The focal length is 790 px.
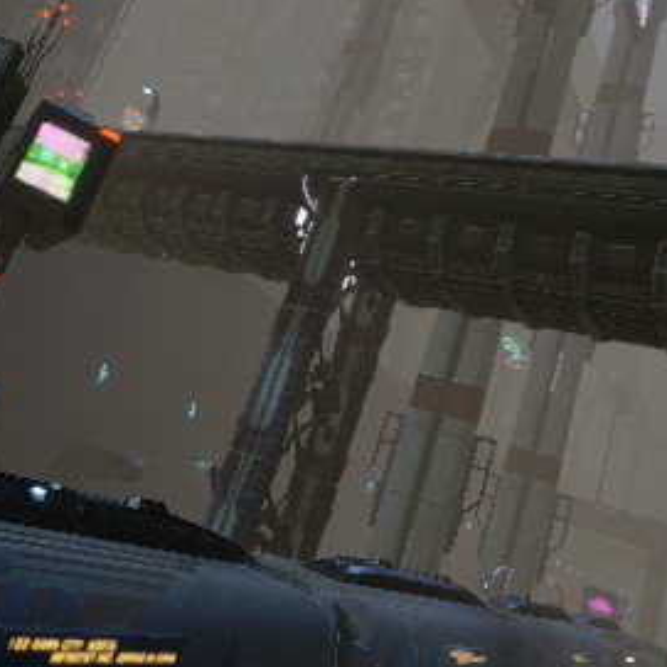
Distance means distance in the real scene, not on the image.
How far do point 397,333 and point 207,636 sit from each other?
4842 cm

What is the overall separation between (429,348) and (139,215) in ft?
35.0

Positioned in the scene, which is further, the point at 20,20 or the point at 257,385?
the point at 20,20

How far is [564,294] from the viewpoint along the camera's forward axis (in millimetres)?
13792

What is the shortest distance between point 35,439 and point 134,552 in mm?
7705

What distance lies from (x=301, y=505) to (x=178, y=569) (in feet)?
63.6

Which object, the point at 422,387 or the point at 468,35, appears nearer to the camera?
the point at 422,387

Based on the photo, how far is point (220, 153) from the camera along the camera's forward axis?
1785 centimetres

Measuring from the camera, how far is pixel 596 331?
1464 cm

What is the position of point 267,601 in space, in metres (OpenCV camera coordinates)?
(-0.78, 3.07, 9.87)

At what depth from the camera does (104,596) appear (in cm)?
3067

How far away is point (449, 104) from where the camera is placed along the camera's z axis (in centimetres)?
7251

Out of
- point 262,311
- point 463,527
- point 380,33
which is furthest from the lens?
point 463,527

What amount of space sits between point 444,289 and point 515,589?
20.7 m

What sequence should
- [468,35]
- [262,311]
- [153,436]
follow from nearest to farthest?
[153,436] < [262,311] < [468,35]

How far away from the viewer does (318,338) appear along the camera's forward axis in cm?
1573

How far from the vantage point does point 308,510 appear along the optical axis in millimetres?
17465

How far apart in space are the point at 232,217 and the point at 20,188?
7.80 metres

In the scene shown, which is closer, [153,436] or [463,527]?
[153,436]

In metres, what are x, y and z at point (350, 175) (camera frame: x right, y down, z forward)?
(0.37, -3.43, 16.59)

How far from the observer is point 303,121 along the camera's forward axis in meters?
72.1

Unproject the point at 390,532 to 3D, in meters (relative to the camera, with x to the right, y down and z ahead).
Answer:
(1.67, 5.63, 24.15)

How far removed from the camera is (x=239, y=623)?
9944mm
